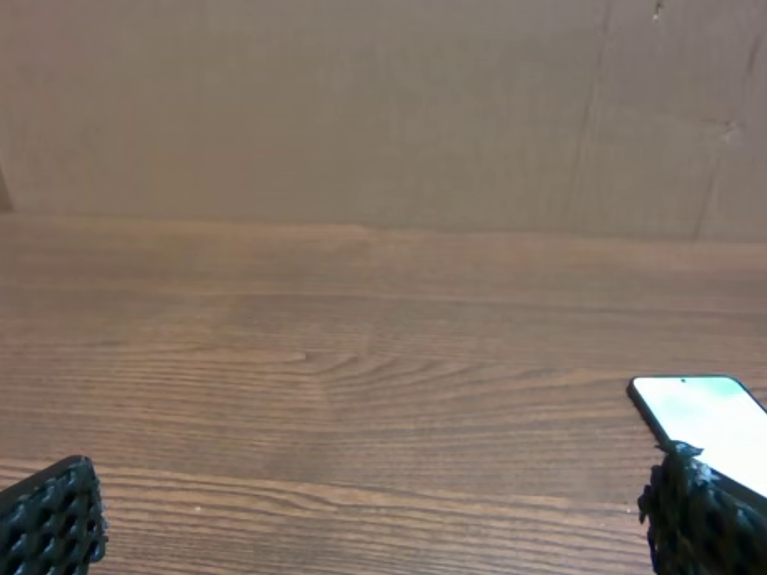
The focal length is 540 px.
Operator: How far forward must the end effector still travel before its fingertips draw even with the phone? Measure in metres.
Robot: 0.202 m
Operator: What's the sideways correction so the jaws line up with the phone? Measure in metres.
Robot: 0.218 m to the right
